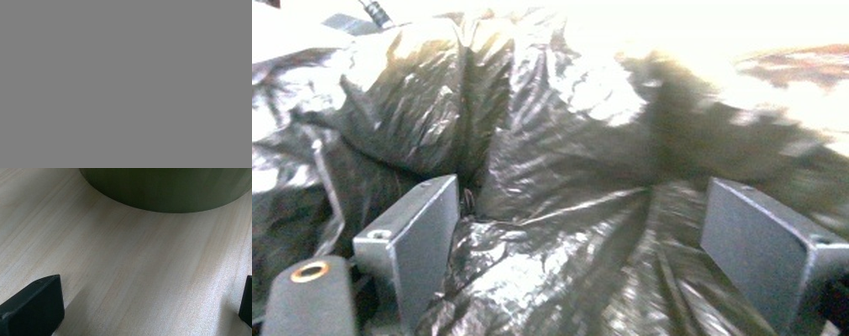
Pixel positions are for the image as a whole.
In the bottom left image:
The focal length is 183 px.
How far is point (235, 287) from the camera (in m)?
0.107
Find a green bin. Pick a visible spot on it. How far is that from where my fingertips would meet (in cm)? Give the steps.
Where the fingertips would meet: at (150, 280), depth: about 11.4 cm
Green bin: at (171, 188), depth: about 11.0 cm
Forward = object depth - fingertip depth = 11.0 - 11.4 = -0.4 cm
Right of the fingertips: about 1.3 cm
Down from the fingertips: about -5.6 cm
Distance = sqrt(forward^2 + right^2 + down^2) = sqrt((-0.4)^2 + 1.3^2 + (-5.6)^2) = 5.8 cm
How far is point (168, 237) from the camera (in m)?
0.122
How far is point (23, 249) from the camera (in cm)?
11.8
